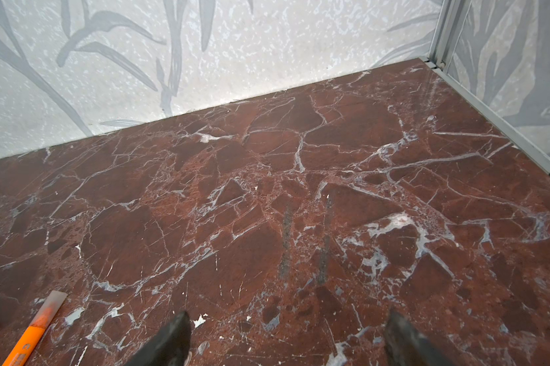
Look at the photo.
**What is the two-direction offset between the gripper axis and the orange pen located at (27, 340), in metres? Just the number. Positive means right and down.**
[-0.272, 0.149]

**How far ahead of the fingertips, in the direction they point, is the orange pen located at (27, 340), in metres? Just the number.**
0.087

